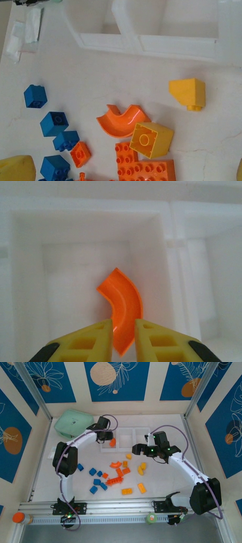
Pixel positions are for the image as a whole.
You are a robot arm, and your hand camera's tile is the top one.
[INFO] EE vertical move in image to aim at the orange brick near (147,173): Down
[INFO] fingertip-to-yellow cube near (151,139) distance: 14 centimeters
[INFO] TCP approach distance the orange brick near (147,173): 11 centimeters
[INFO] the orange brick near (147,173) horizontal side vs hand: Right
